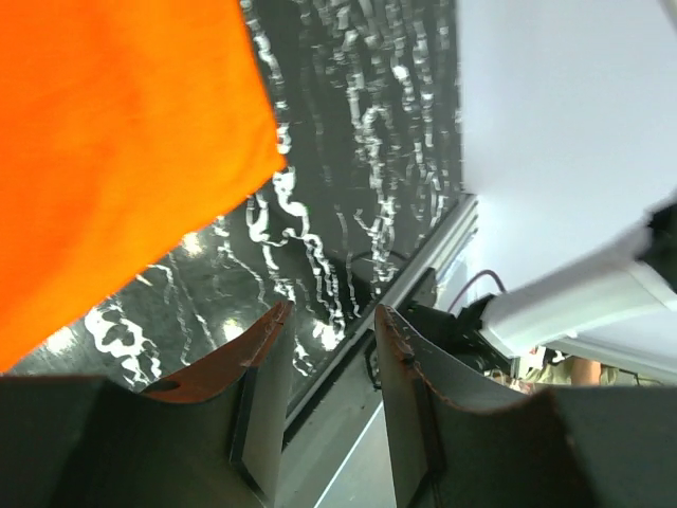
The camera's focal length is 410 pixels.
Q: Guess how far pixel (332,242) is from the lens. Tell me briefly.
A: It's about 41.4cm away.
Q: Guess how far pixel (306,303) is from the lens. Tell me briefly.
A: It's about 39.8cm away.
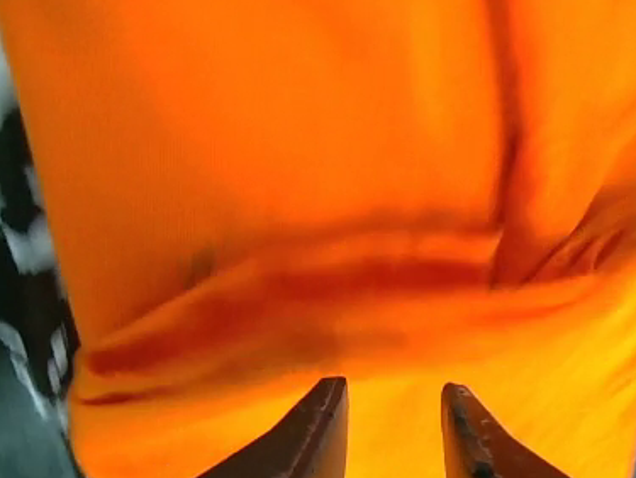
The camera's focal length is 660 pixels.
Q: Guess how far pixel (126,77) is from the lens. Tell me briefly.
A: It's about 12.7cm away.
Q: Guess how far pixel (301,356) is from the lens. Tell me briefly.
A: It's about 16.0cm away.
